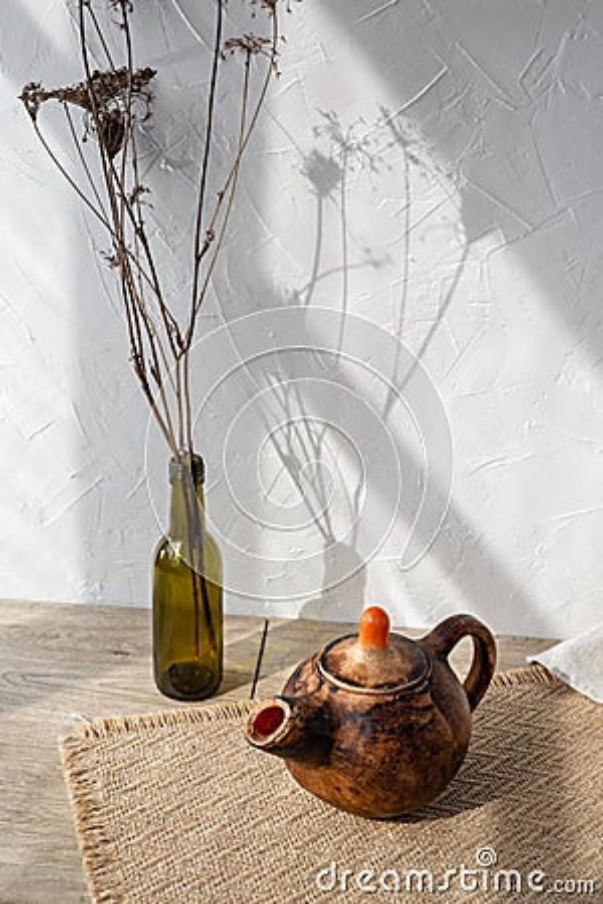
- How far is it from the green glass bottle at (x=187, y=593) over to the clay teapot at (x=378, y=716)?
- It's about 32.1 centimeters.
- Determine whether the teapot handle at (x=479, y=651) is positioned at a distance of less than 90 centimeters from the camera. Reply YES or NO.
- NO
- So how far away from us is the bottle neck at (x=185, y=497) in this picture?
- Somewhere near 179.4 centimeters.
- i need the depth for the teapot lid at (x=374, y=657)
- About 157.6 centimeters.
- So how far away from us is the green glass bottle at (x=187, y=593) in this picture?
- Close to 181.3 centimeters.
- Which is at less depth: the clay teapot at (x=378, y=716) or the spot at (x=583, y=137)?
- The clay teapot at (x=378, y=716) is in front.
